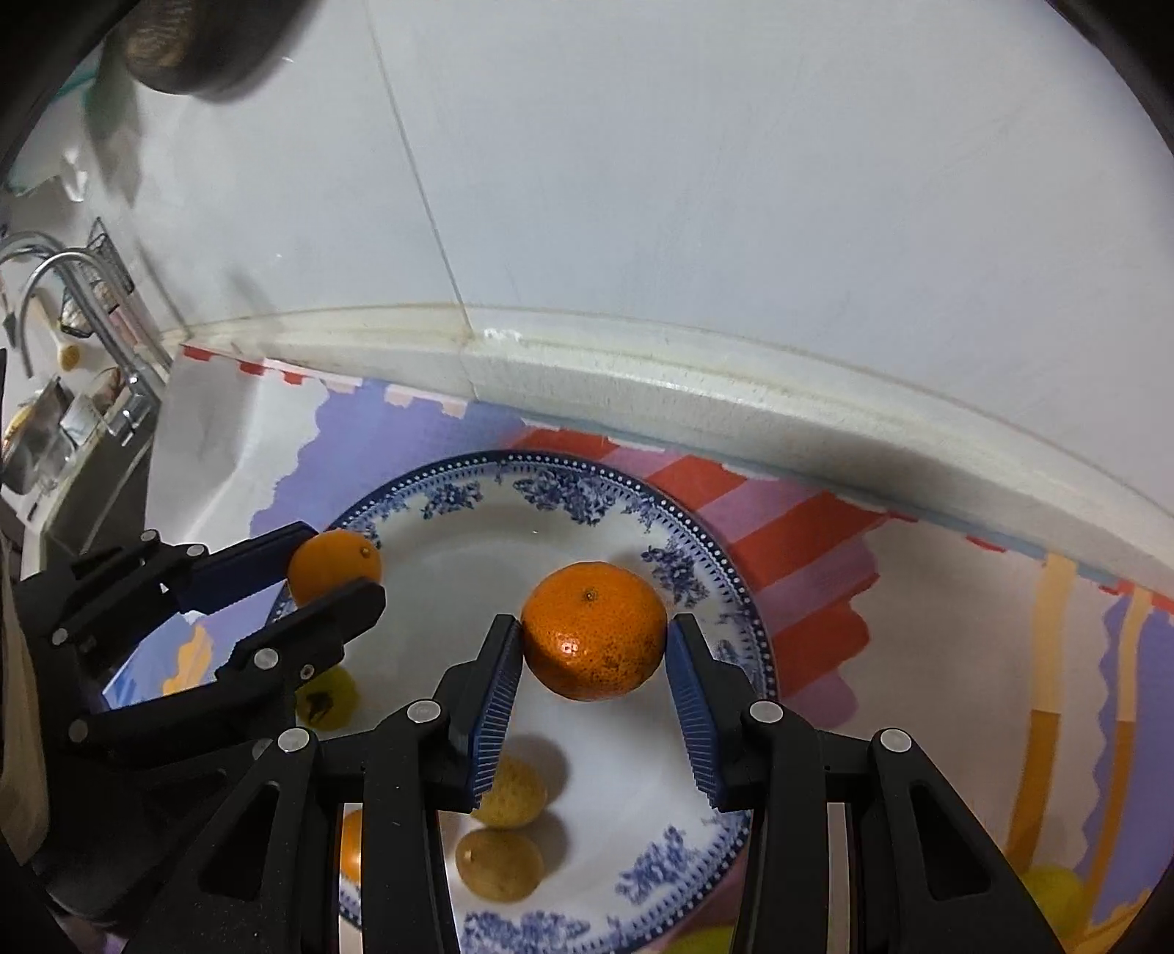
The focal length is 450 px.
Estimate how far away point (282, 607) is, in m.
0.17
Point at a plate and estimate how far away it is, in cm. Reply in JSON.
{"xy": [633, 846], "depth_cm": 11.5}
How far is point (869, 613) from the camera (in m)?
0.15
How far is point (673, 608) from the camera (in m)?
0.16
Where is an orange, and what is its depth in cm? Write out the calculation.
Location: (593, 621)
Endpoints: (593, 562), (593, 700)
Apparent size = 700 − 562 = 138 px
Real size ≈ 3.7 cm
Distance from the camera = focal length × real size ÷ apparent size = 450 × 3.7 ÷ 138 = 12.1 cm
